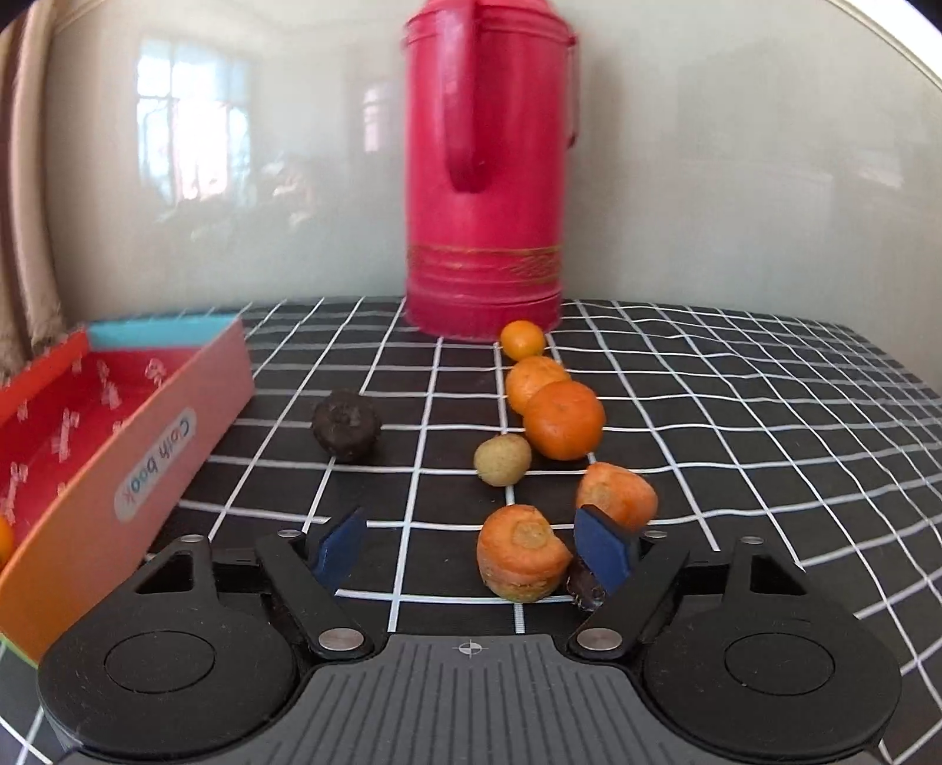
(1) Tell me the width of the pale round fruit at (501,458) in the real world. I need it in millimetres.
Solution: 28 mm
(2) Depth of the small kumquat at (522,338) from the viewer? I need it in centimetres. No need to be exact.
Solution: 31 cm
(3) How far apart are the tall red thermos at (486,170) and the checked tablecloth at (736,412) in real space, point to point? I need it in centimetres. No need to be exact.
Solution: 25 cm
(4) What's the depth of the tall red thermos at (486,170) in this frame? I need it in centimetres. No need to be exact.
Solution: 29 cm
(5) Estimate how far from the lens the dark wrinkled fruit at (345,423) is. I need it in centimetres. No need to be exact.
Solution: 22 cm
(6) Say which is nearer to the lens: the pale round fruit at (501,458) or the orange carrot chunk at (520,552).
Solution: The orange carrot chunk
